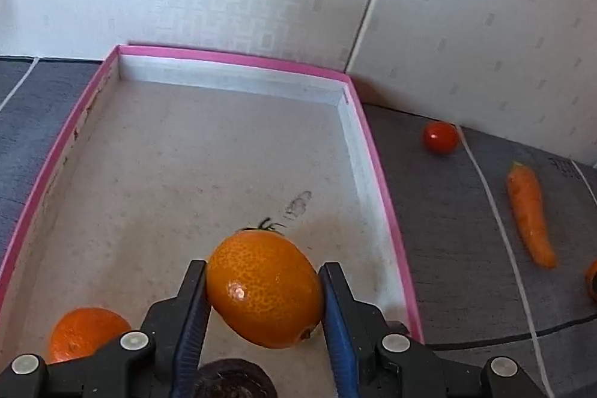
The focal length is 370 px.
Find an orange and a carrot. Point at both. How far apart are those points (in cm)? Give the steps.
Orange: pixel (264, 285), depth ≈ 9.6 cm
Carrot: pixel (521, 179), depth ≈ 25.0 cm
Gap in the image plane ≈ 21.3 cm
Depth gap = 25.0 − 9.6 = 15.4 cm
Straight-line distance = √(gap in the image plane² + depth gap²) = √(21.3² + 15.4²) = 26.3 cm
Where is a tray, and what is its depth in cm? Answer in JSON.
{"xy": [177, 149], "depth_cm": 23.5}
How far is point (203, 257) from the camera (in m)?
0.19
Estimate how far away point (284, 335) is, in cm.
9.6
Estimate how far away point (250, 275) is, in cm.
9.8
